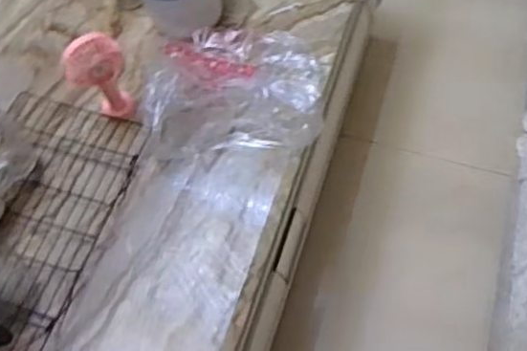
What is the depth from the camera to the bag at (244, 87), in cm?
106.7
